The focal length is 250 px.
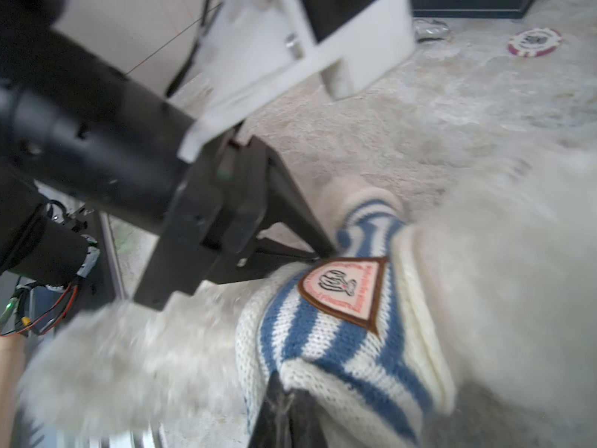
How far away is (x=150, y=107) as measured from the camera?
95 mm

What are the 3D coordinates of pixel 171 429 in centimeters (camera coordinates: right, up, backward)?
(-10.1, -15.3, -18.3)

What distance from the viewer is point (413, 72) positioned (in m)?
0.314

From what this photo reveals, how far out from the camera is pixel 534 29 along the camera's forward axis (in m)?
0.291

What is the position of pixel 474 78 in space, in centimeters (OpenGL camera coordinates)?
(18.0, 13.9, -28.4)

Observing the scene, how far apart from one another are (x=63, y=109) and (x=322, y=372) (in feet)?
0.393

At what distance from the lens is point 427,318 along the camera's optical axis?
0.334 ft

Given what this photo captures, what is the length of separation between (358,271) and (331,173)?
0.170 metres

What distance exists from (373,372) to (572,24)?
389 millimetres

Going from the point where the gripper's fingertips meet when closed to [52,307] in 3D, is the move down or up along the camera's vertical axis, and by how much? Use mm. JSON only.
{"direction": "down", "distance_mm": 31}

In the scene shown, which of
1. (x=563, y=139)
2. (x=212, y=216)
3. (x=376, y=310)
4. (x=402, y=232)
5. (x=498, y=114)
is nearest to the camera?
(x=212, y=216)

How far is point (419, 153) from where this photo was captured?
0.255 m

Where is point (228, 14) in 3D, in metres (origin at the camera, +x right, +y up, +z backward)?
(-0.025, 0.067, -0.090)

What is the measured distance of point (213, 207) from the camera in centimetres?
7.7

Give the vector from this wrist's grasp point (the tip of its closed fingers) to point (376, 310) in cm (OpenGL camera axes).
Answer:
(3.9, 2.3, -1.3)

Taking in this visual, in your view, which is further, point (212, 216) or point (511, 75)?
point (511, 75)

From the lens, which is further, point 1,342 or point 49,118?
point 1,342

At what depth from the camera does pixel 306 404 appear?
0.071m

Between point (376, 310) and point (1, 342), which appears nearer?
point (376, 310)

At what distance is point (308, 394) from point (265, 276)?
0.239ft

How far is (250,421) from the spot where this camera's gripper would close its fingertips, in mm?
22

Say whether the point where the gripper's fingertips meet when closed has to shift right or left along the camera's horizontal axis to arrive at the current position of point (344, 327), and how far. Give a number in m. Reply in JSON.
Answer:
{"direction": "right", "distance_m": 0.025}

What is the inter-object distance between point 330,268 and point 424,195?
0.151 meters

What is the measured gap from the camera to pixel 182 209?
0.076 metres

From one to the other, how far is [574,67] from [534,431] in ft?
0.958

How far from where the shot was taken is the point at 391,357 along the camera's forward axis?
94 mm

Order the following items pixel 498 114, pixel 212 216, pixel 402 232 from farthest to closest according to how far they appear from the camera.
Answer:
1. pixel 498 114
2. pixel 402 232
3. pixel 212 216
